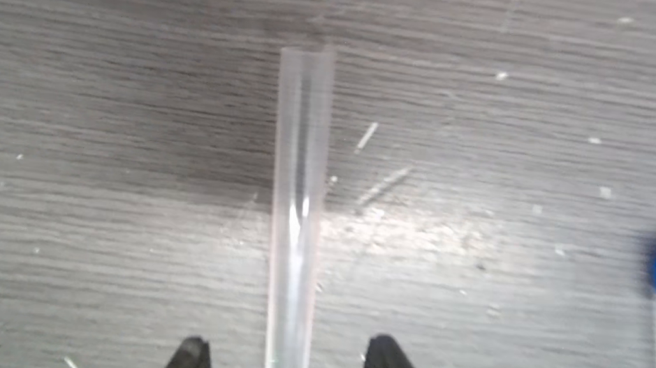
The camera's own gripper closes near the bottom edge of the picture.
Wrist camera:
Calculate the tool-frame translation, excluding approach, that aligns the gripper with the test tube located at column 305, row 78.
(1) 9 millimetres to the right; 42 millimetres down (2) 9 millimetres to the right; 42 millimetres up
2
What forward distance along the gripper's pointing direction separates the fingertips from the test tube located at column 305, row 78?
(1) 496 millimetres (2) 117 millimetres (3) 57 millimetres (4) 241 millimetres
3
